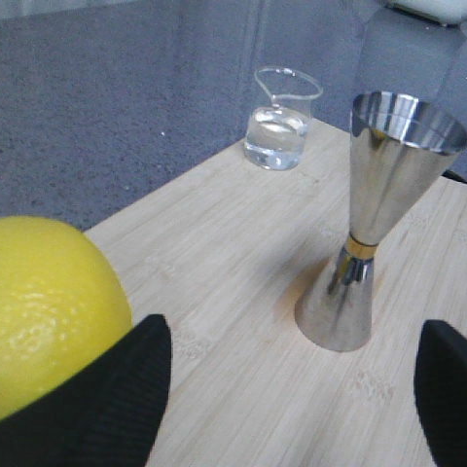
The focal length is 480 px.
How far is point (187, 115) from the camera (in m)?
0.44
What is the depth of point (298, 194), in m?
0.34
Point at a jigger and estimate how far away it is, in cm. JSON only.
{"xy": [376, 219], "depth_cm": 20.0}
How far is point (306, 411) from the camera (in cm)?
20.5
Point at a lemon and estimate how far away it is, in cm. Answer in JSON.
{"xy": [40, 311], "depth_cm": 15.0}
